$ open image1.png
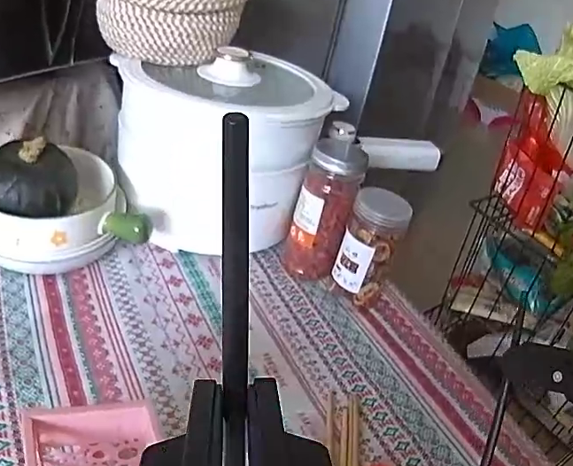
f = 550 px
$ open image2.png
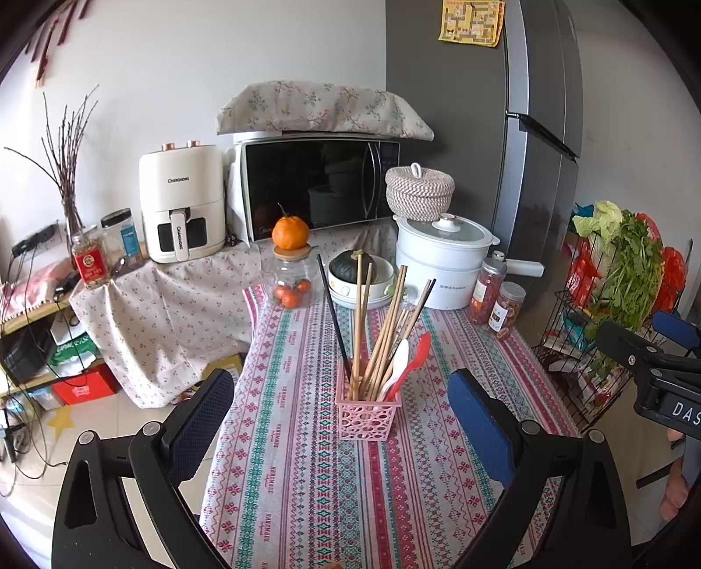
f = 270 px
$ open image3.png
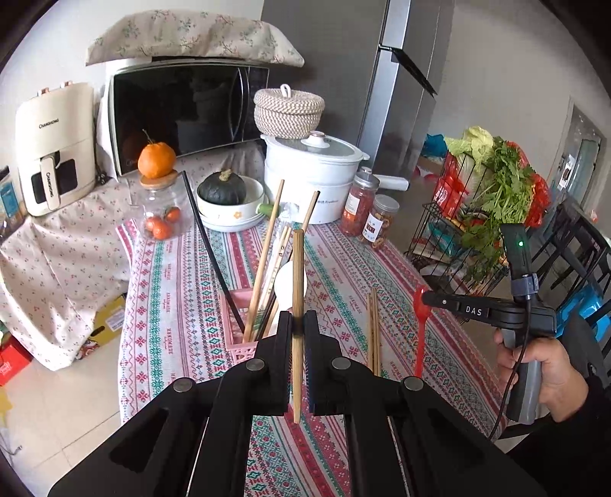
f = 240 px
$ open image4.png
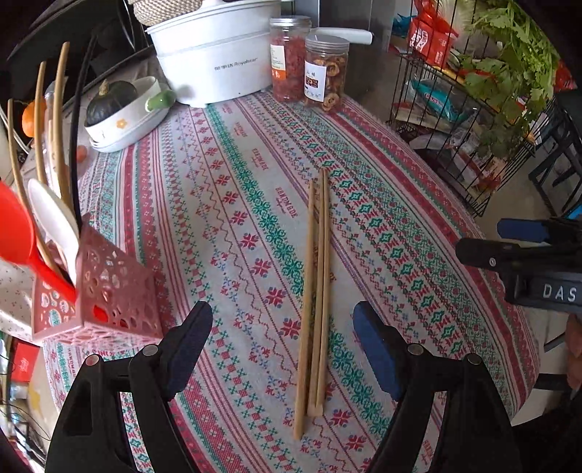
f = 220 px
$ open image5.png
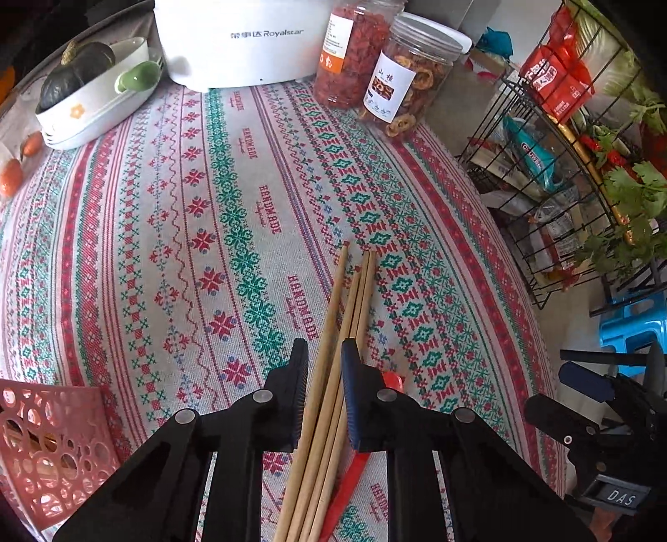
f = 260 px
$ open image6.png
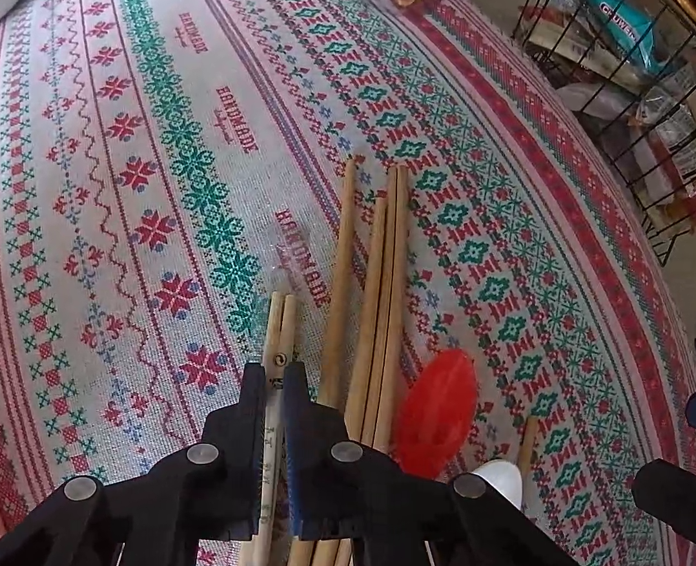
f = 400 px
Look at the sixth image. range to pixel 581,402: 15.1cm.
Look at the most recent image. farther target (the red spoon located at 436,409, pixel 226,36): Pixel 226,36.
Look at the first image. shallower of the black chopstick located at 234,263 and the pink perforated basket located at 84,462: The black chopstick.
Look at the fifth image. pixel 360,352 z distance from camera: 14.5cm.
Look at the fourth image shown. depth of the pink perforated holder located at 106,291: 10.8cm.
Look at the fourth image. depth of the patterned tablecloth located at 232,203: 22.3cm.
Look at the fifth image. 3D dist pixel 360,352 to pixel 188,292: 11.0cm.
